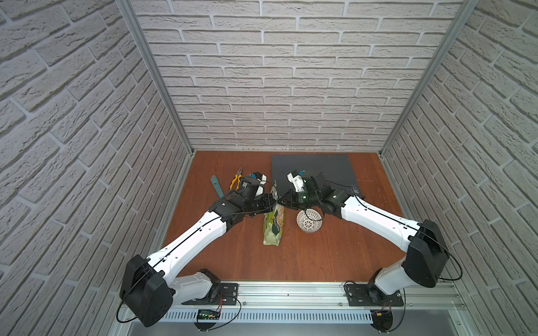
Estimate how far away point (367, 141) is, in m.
1.222
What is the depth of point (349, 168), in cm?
113.6
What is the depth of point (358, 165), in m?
1.203
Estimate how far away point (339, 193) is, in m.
0.617
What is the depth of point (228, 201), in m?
0.614
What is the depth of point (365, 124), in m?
1.126
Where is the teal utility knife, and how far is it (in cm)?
(216, 183), 106.5 cm
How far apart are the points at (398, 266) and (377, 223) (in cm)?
16.1
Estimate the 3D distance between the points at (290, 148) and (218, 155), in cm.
44.1
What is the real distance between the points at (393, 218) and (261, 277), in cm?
55.3
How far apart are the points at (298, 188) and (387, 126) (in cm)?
73.4
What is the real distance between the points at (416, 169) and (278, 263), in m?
0.784
